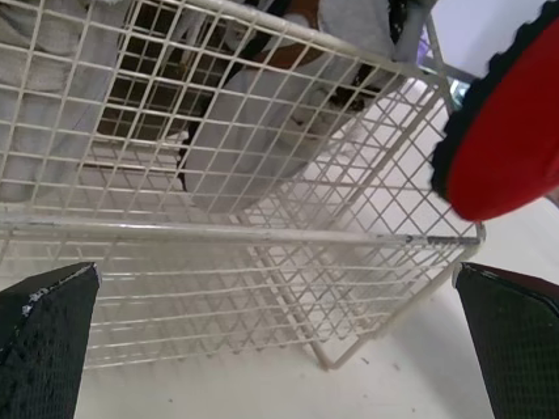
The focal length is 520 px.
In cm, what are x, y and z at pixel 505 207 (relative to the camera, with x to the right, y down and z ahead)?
(7.5, 0.0, 18.1)

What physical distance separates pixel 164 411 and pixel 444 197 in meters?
0.13

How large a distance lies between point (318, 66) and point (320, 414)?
152mm

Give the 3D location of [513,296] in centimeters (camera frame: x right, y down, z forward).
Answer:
(3.7, 1.4, 8.5)

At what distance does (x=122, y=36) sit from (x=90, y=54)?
0.035ft

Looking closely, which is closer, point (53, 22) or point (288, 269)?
point (53, 22)

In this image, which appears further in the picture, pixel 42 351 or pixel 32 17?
pixel 32 17

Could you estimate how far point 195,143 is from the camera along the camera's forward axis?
0.735 ft

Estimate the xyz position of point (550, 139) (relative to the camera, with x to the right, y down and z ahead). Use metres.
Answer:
(0.081, -0.021, 0.165)

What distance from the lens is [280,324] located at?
264 millimetres

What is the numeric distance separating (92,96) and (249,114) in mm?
73

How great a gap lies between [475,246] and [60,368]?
0.18 metres

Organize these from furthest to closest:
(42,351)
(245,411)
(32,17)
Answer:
(245,411) > (32,17) > (42,351)

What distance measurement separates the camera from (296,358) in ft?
0.83

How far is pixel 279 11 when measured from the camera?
0.669 ft

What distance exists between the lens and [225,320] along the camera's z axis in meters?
0.25

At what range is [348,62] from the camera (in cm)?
20.0

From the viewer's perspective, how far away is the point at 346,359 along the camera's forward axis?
0.26 meters

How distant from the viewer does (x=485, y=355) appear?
94 mm

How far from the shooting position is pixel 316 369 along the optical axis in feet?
0.83

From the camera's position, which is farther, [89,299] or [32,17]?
[32,17]

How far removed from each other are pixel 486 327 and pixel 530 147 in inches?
3.71

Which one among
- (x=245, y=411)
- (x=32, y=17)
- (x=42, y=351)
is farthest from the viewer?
(x=245, y=411)
